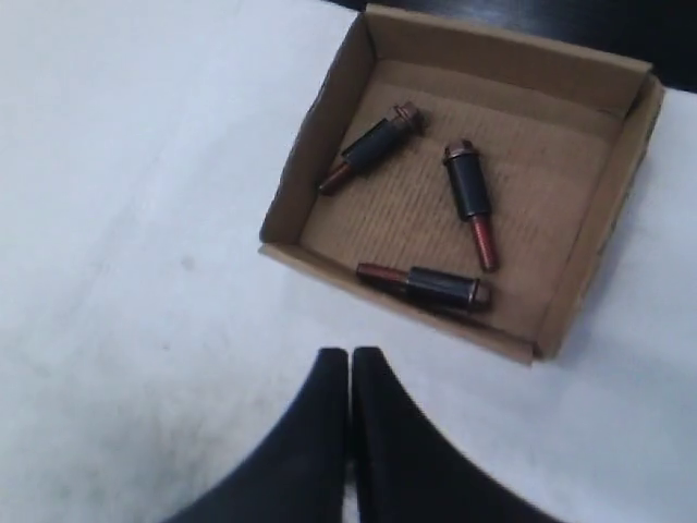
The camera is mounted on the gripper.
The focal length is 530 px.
For this image, determine the depth of point (326,242).

About 32.2 cm

Give me the range from the camera to point (623,114).

About 28.2 cm

Please tell me the depth of point (144,141) as seen from the camera.

About 37.3 cm

How far away from the viewer does point (235,282) sit?

About 33.4 cm

